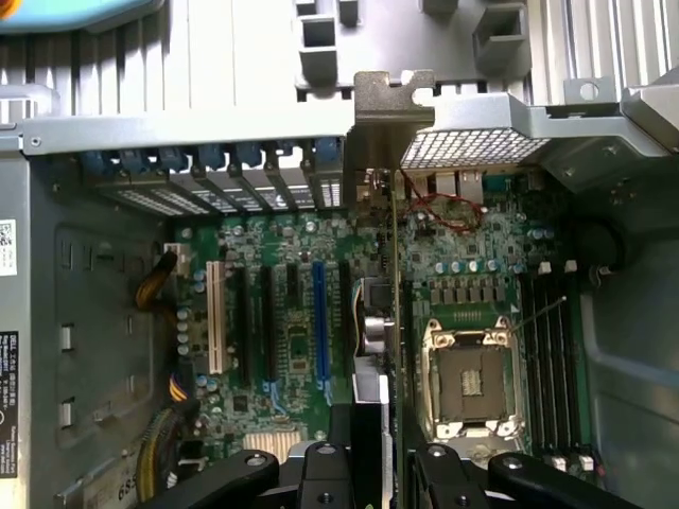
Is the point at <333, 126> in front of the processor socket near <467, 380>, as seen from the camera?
yes
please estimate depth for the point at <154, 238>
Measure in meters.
about 0.319 meters
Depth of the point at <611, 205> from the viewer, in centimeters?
about 28.7 centimeters
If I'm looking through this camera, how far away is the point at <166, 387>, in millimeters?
about 322 millimeters
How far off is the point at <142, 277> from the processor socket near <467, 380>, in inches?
about 10.1 inches
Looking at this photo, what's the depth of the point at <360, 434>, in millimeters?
about 116 millimeters
